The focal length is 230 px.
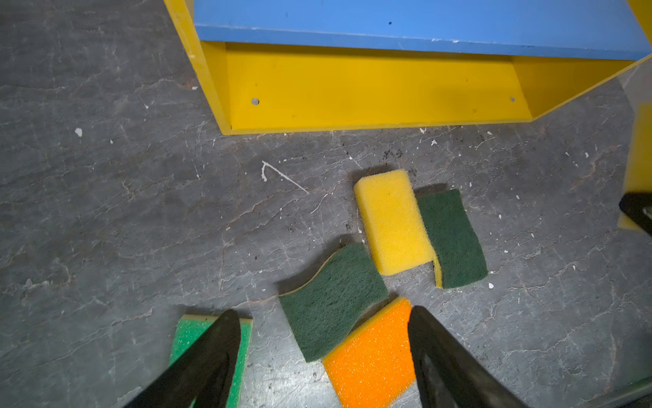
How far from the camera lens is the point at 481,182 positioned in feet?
1.152

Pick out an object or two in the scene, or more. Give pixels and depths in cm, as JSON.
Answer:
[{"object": "grey floor", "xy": [105, 211], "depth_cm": 24.3}]

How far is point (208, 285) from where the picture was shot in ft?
0.803

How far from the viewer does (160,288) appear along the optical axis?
0.236 m

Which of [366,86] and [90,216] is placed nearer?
[90,216]

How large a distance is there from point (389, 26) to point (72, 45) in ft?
1.227

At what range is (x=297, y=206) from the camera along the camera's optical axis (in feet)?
0.933

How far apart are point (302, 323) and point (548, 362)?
33.5cm

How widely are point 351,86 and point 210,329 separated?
0.323 metres

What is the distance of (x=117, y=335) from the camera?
0.220 metres

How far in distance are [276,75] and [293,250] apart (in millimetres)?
217

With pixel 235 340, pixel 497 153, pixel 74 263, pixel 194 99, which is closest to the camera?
pixel 235 340

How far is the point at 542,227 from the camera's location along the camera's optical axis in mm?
353

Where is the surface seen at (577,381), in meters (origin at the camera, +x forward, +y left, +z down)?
(0.302, -0.333, 0.233)

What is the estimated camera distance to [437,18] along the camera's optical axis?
203 mm

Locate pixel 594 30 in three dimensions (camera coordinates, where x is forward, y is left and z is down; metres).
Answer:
(0.252, -0.298, -0.169)

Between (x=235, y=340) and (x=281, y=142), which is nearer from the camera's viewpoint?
(x=235, y=340)

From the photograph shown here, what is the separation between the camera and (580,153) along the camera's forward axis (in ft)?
1.347
